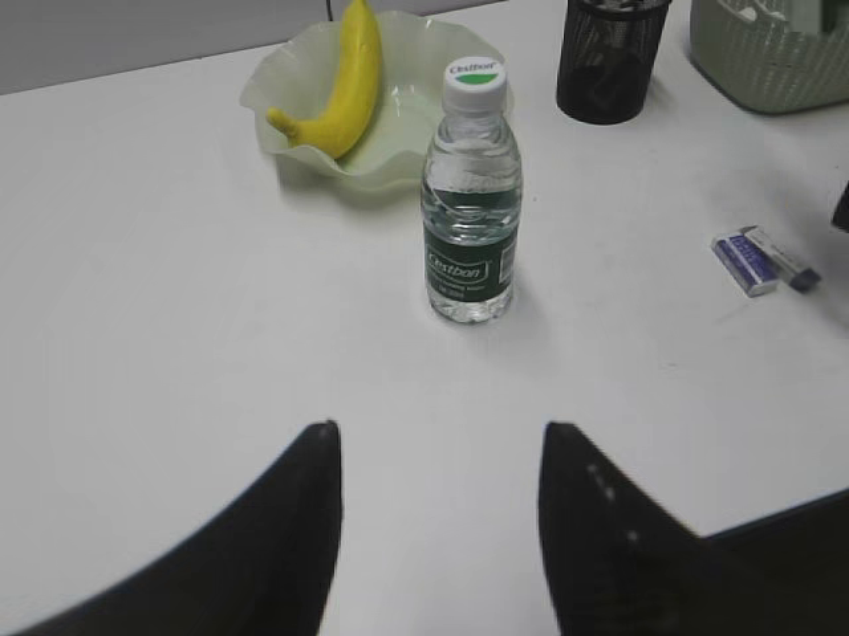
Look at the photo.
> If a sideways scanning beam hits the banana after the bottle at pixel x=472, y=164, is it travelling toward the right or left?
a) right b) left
b) left
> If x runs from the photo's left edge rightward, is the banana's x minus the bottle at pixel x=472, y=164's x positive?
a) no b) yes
a) no
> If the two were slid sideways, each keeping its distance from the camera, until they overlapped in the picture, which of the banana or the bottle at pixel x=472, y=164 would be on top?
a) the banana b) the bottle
b) the bottle
